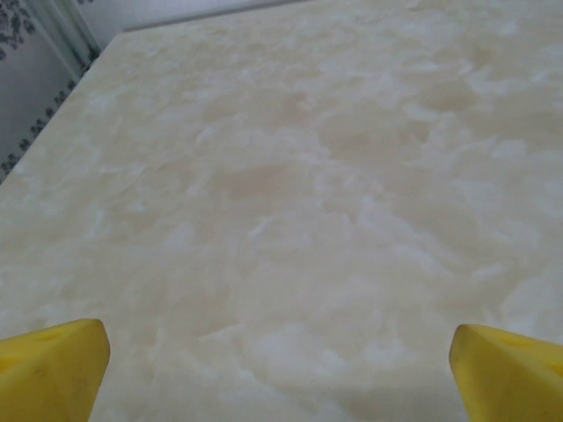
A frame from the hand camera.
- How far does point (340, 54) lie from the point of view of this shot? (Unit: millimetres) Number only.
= 302
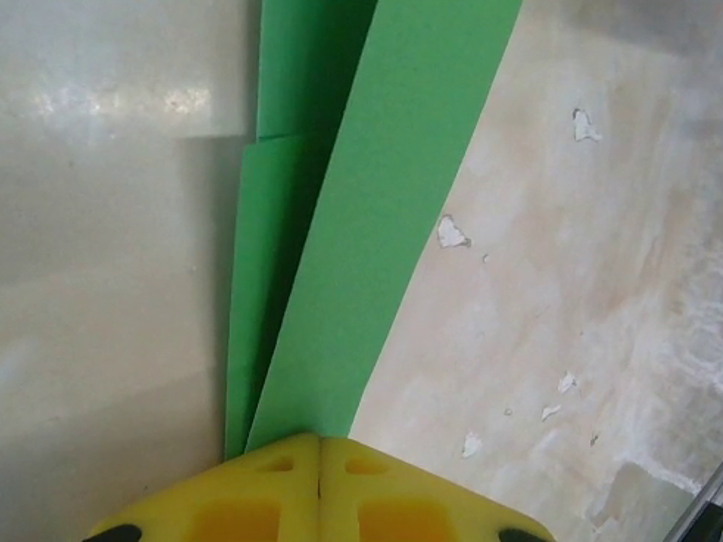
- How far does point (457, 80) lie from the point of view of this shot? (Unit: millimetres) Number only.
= 84
